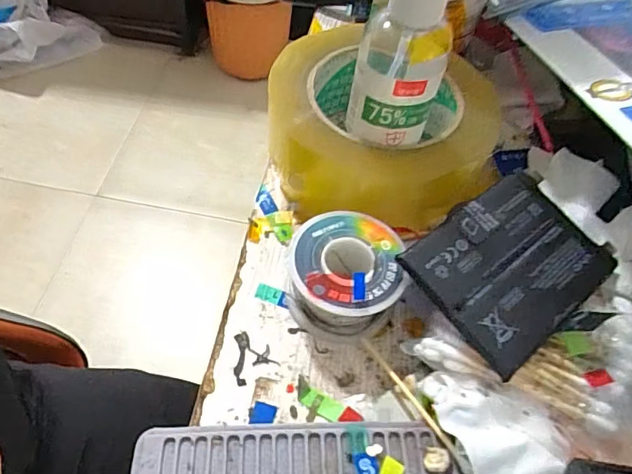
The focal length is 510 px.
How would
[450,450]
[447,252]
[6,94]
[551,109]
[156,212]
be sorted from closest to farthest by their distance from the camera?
1. [450,450]
2. [447,252]
3. [551,109]
4. [156,212]
5. [6,94]

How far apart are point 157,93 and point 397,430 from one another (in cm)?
140.4

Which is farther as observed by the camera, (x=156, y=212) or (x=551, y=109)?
(x=156, y=212)

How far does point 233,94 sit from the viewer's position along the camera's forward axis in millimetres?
1441

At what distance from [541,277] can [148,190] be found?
1.134 m

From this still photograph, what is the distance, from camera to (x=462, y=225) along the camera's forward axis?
23.5 centimetres

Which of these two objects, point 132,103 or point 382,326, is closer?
point 382,326

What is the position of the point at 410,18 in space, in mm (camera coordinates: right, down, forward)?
(38, -89, 212)

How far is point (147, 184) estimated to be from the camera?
1247mm

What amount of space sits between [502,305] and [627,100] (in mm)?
115

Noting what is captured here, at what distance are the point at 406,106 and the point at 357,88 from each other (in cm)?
2.4

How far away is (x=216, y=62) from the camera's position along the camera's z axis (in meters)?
1.516

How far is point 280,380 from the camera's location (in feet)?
0.742

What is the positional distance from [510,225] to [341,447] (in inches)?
4.93

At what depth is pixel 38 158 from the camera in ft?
4.059

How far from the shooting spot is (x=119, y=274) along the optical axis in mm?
1094

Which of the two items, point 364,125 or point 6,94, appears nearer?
point 364,125

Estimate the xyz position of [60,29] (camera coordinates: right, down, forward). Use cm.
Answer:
(-69.2, -56.2, 134.9)

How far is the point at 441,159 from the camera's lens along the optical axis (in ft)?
0.825

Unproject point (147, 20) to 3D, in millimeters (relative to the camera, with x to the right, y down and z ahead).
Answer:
(-490, -629, 1461)

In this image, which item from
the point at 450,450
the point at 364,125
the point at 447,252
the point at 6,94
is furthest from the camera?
the point at 6,94

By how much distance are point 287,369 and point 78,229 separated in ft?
3.410

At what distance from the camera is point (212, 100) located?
142.8cm
